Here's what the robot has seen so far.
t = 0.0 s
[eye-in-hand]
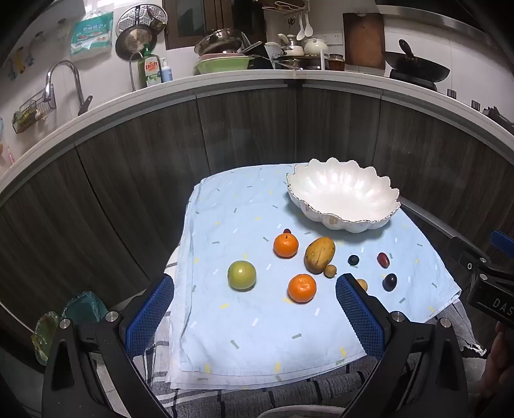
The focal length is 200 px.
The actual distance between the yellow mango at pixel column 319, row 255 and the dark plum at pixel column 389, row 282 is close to 138 mm.
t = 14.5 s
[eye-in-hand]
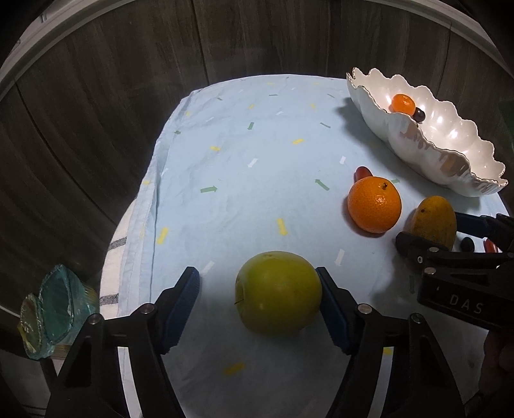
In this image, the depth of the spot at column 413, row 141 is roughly 129 mm.
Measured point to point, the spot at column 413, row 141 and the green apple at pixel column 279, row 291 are 179 mm apart.
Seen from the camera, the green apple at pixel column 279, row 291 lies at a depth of 82 mm.
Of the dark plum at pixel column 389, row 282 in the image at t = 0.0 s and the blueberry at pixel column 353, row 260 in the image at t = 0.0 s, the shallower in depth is the dark plum.
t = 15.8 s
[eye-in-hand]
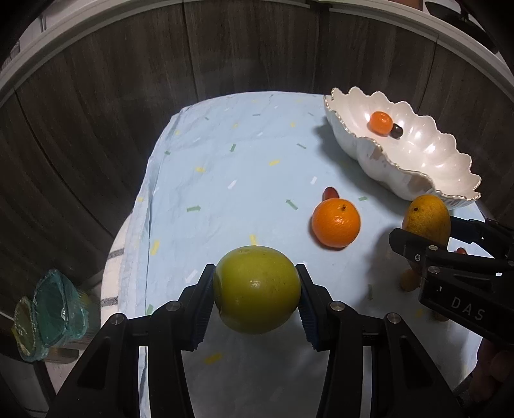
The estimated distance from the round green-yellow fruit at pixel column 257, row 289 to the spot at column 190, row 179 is 182 mm.
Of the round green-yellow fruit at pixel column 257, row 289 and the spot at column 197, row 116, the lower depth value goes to the round green-yellow fruit at pixel column 257, row 289.
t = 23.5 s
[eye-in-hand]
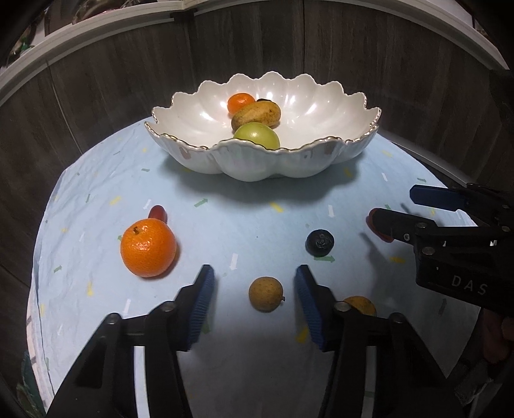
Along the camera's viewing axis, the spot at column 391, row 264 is 129 mm out.
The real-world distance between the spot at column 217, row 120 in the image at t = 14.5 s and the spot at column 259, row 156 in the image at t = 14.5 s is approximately 100 mm.
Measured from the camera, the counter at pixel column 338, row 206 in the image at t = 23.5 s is 172 mm away.
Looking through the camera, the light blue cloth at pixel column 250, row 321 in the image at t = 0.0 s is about 266 mm away.
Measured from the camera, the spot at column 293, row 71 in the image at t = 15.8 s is 494 mm away.
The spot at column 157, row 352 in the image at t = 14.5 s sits 51 mm from the camera.
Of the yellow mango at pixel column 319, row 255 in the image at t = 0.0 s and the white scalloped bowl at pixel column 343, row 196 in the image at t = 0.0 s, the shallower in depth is the yellow mango.
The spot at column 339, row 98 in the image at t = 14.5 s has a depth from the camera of 277 mm.
